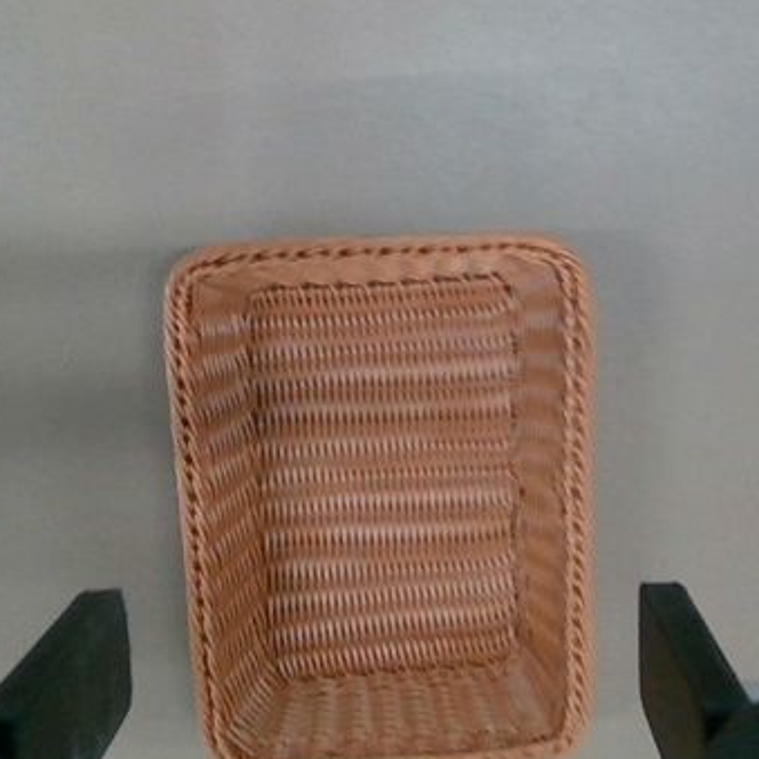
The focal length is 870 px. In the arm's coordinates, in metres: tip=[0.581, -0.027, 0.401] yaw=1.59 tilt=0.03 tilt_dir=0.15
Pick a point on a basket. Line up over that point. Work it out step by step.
Basket: at (383, 395)
Going straight down, the gripper lands at: (416, 290)
Offset right in the picture ~ -0.022 m
Offset up in the picture ~ -0.070 m
Picture right, in the arm's axes = (cos(yaw), sin(yaw)) = (cos(1.59), sin(1.59)) = (-0.019, 1.000)
Picture up, in the arm's axes = (-sin(yaw), cos(yaw)) = (-1.000, -0.019)
Move = offset right * picture right + offset up * picture up = -0.022 * (-0.019, 1.000) + (-0.070) * (-1.000, -0.019) = (0.070, -0.021) m
Target = tip + move = (0.581, -0.027) + (0.070, -0.021) = (0.651, -0.048) m
Length of the move = sqrt(0.070**2 + (-0.021)**2) = 0.073 m
Lined up before the move (within 0.02 m)? 0.073 >= 0.02, so no
